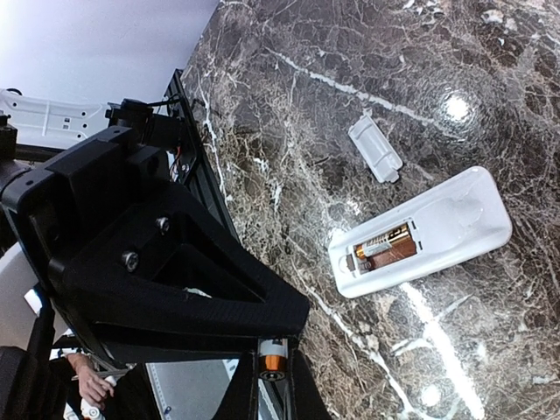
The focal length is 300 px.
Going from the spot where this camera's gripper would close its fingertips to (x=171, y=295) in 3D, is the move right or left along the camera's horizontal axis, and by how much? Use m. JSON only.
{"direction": "left", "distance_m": 0.033}

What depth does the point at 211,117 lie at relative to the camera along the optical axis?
442mm

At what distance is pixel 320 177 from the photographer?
0.262 meters

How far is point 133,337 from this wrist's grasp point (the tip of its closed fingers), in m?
0.053

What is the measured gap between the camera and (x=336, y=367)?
22.9 centimetres

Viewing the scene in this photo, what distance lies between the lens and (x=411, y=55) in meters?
0.193

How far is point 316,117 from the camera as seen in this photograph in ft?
0.887

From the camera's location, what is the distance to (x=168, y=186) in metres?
0.123

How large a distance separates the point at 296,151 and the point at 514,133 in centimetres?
19.6

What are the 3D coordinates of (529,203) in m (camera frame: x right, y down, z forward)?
(0.150, -0.004, 0.129)

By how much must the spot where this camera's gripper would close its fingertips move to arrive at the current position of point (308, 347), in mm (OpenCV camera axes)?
(33, 74, 161)

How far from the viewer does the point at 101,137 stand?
0.104m

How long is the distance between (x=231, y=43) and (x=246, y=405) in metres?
0.477

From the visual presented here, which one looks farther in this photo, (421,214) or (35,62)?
(35,62)

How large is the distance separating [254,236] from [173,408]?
1.501 ft

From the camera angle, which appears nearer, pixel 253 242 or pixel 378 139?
pixel 378 139

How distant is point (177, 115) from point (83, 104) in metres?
0.197

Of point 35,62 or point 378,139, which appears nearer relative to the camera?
point 378,139

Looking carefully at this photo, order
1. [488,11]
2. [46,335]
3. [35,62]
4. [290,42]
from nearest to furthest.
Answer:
1. [46,335]
2. [488,11]
3. [290,42]
4. [35,62]

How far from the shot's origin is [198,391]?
420 millimetres

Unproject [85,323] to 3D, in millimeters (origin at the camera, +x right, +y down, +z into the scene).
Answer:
(-69, 42, 91)

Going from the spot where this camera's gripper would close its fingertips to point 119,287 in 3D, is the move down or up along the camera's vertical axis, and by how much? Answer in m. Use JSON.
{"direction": "up", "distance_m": 0.028}

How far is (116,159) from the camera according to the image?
3.95 inches

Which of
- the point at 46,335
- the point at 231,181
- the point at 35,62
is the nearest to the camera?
the point at 46,335

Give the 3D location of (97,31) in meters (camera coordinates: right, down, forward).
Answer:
(-0.351, -0.360, 0.460)

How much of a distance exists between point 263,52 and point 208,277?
32.0 cm

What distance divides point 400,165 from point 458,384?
0.159m
